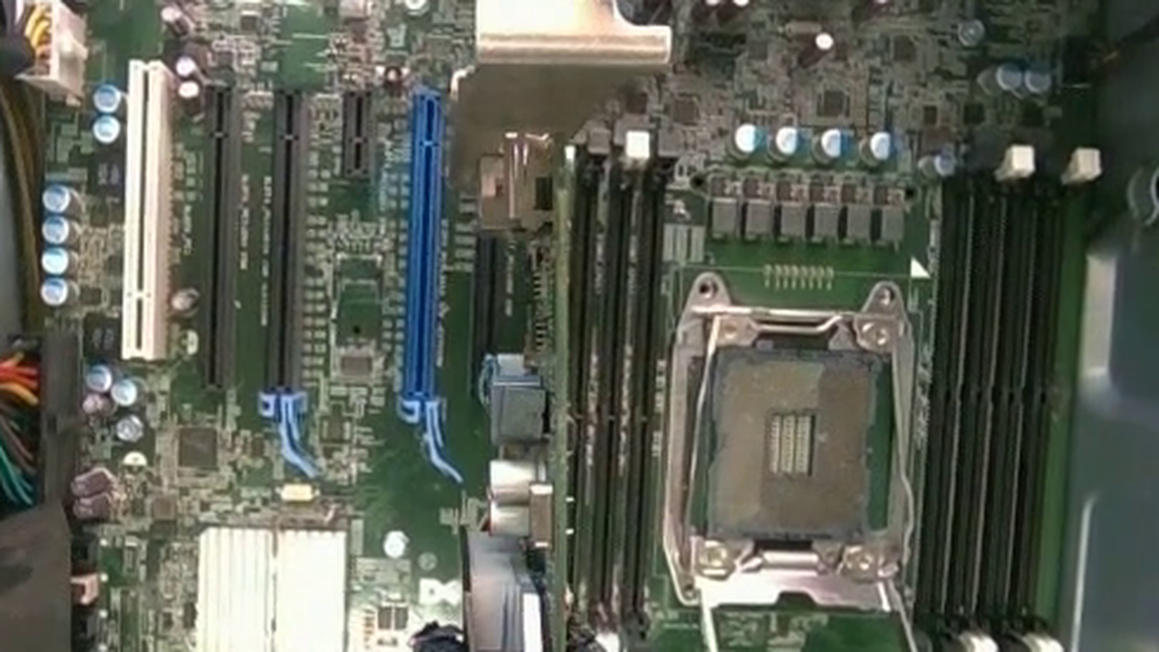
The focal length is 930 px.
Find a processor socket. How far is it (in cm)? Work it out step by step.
Pixel: (796, 440)
Edge pixels: (784, 594), (791, 310)
Span in pixels = √((791 - 784)² + (594 - 310)²) = 284 px
Actual span ≈ 8.6 cm
Distance from the camera = focal length · actual span / span in pixels = 930 · 8.6 / 284 = 28.2 cm
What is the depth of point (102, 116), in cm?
27.1
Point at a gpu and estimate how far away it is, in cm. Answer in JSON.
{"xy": [506, 627], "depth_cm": 14.0}
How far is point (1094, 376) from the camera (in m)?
0.285
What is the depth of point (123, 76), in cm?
27.7
